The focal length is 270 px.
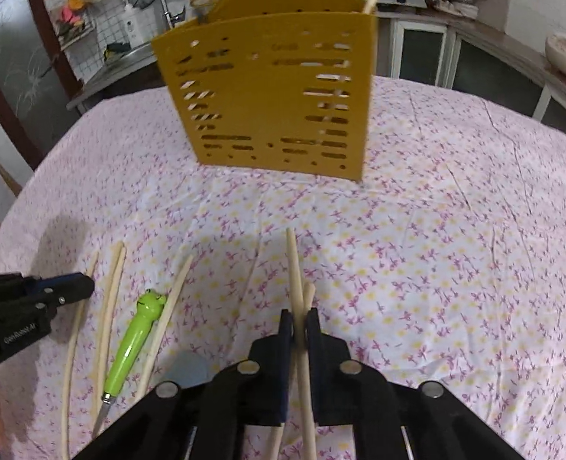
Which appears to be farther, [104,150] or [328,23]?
[104,150]

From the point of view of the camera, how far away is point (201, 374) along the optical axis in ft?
0.442

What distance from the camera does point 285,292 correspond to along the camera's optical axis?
0.521 ft

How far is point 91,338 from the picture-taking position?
15.3 centimetres

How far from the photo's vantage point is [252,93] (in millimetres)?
166

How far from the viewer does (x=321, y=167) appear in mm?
206

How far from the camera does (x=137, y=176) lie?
0.245 meters

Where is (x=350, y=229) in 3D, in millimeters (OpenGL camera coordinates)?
(46, 1, -178)

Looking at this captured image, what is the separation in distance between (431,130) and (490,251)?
0.140 m

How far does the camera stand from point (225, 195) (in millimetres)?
210

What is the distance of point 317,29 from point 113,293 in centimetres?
22.5

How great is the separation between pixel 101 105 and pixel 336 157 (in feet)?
1.773

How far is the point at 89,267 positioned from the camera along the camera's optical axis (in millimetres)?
191

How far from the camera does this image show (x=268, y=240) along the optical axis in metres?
0.181

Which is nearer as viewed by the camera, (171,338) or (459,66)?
(171,338)

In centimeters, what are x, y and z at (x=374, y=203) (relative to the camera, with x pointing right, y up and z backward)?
(6.8, 2.0, -18.9)

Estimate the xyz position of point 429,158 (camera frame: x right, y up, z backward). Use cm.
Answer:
(13.1, 6.7, -20.9)

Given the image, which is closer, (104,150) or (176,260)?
(176,260)

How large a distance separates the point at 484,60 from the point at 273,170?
116.7cm

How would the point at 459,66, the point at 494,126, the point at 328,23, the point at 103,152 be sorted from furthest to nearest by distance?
the point at 459,66 > the point at 103,152 > the point at 494,126 > the point at 328,23

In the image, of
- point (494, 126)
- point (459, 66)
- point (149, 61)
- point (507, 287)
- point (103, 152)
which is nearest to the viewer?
point (507, 287)

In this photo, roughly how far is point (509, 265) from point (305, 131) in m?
0.181

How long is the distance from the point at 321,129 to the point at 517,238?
17.8cm
